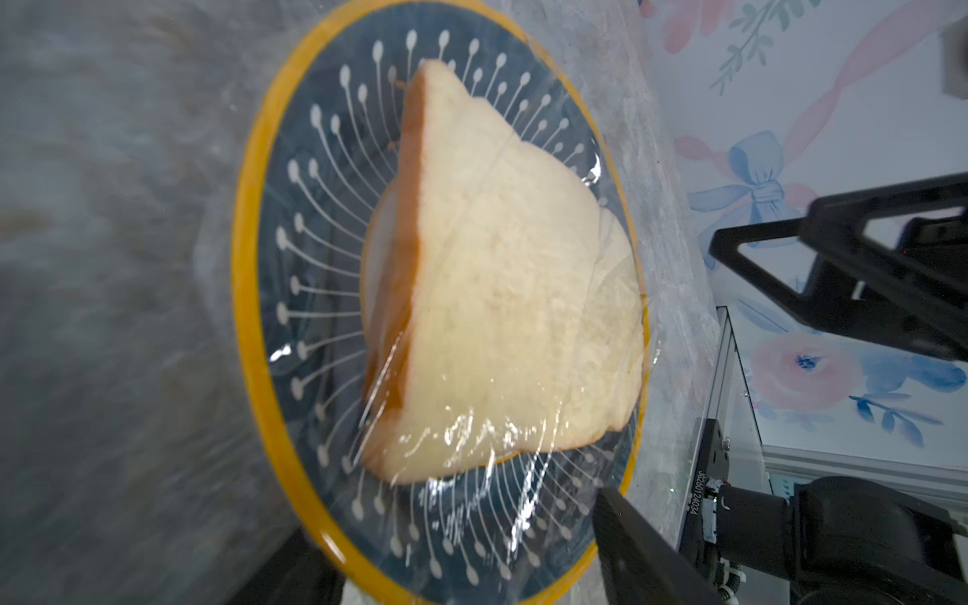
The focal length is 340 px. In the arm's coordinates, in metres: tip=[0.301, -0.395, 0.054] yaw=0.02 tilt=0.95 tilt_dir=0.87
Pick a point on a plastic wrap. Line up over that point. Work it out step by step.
Plastic wrap: at (472, 434)
Spot straight below the gripper: (404, 471)
Offset right in the picture ≈ -0.007 m (measured parallel to the ground, though from here the point appears right of the landing spot)
Offset up in the picture ≈ 0.017 m
Picture right, in the arm's axes = (cos(yaw), sin(yaw)) = (cos(0.02), sin(0.02)) = (1.000, 0.020)
Picture up, in the arm's axes = (-sin(yaw), cos(yaw)) = (-0.020, 1.000)
Move = offset right * picture right + offset up * picture up = -0.007 * (1.000, 0.020) + 0.017 * (-0.020, 1.000) = (-0.007, 0.017) m
New position = tip + move = (0.301, -0.395) + (-0.007, 0.017) = (0.294, -0.378) m
Distance to move = sqrt((-0.007)^2 + 0.017^2) = 0.018 m
Already lined up (within 0.02 m)? 0.018 < 0.02, so yes
